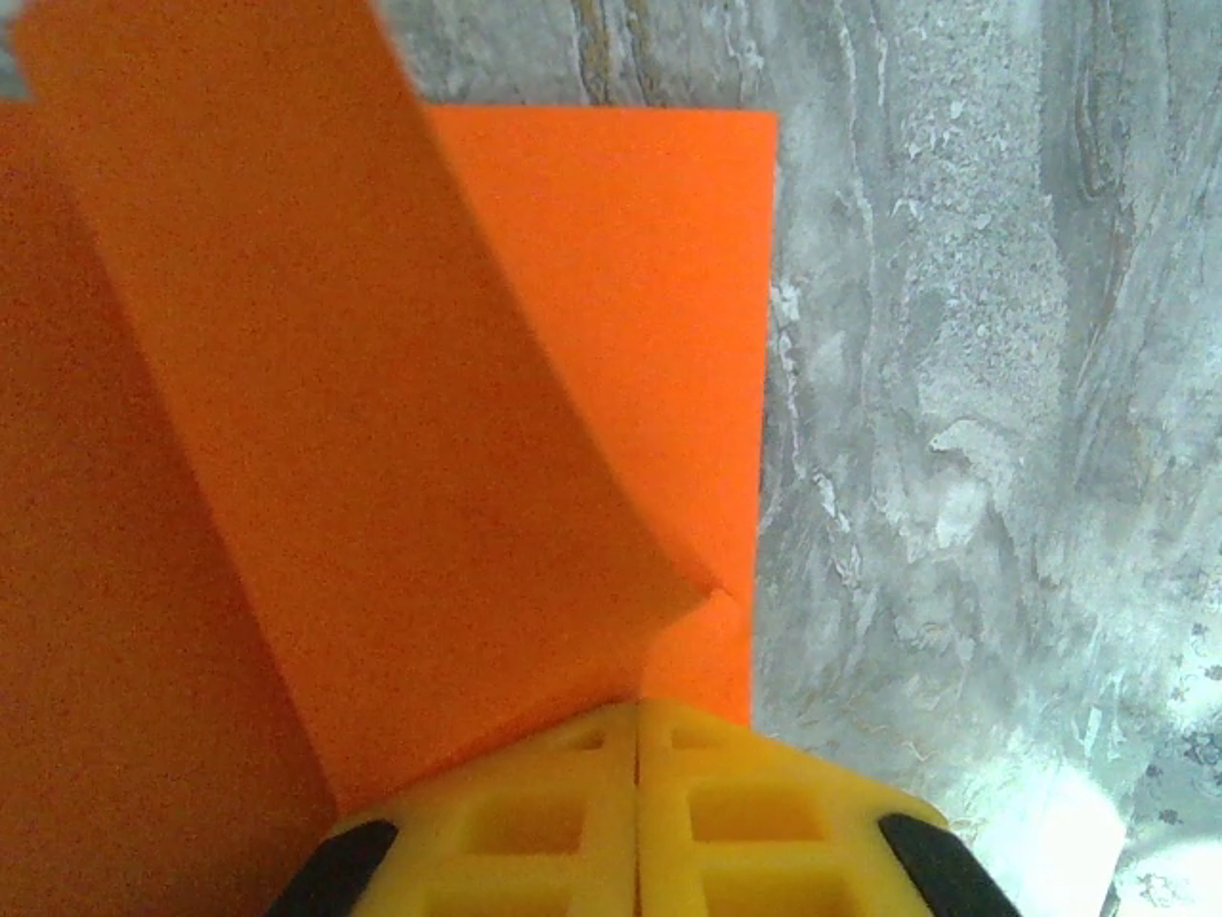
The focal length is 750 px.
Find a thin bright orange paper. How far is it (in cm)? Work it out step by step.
Position in the image: (451, 342)
Edges: (395, 62), (395, 788)
Apparent size = 788 - 62 = 726 px
True size ≈ 6.2 cm
Depth = focal length * true size / apparent size = 750 * 6.2 / 726 = 6.4 cm
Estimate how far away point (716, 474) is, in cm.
9.1
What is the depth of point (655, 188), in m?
0.074
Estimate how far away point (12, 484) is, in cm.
4.6
